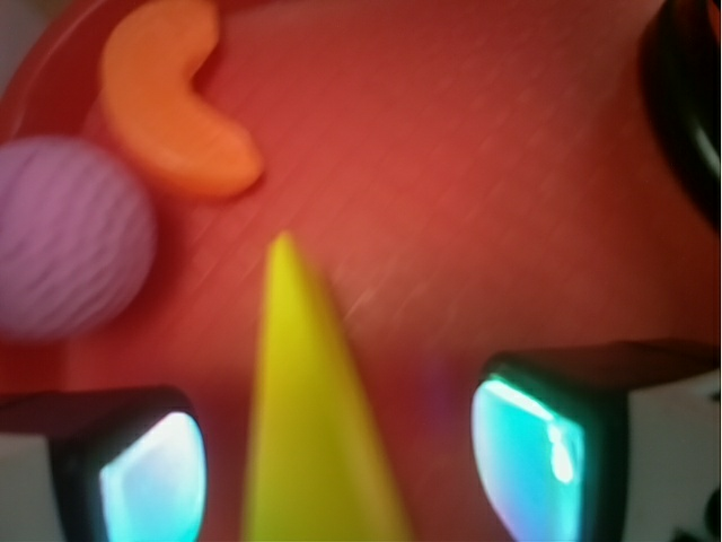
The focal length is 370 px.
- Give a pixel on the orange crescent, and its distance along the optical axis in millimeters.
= (175,101), 85 mm
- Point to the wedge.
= (310,419)
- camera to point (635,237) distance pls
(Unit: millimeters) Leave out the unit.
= 81
